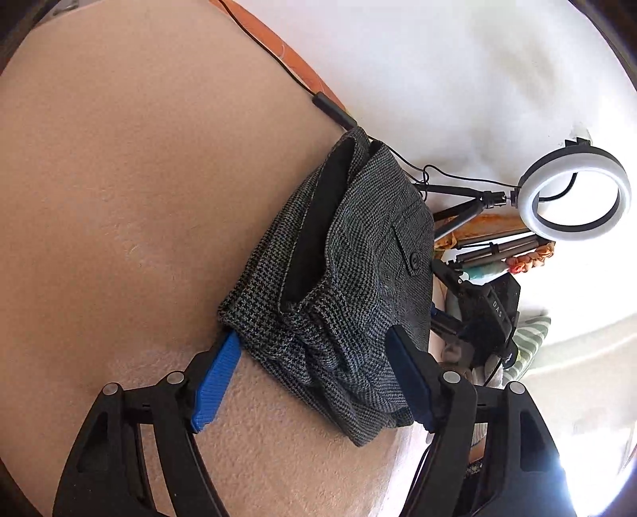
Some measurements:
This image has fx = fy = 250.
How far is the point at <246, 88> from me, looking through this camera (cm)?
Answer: 14.4 cm
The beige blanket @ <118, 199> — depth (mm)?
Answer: 68 mm
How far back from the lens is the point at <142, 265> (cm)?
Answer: 7.2 cm
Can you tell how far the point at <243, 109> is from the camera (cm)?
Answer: 13.7 cm
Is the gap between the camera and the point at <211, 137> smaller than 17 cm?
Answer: Yes
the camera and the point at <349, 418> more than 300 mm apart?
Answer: No
